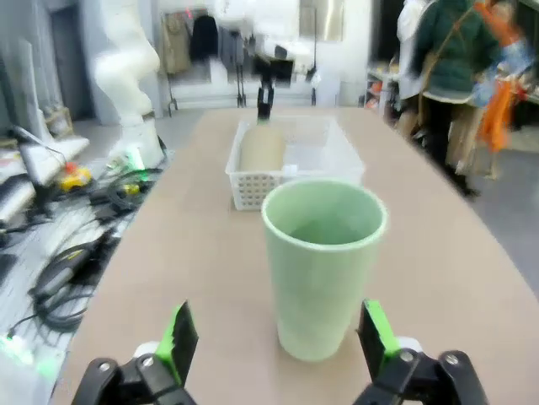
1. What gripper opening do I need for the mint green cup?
73 mm
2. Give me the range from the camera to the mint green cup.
256 mm
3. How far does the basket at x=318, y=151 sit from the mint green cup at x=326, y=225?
453 mm
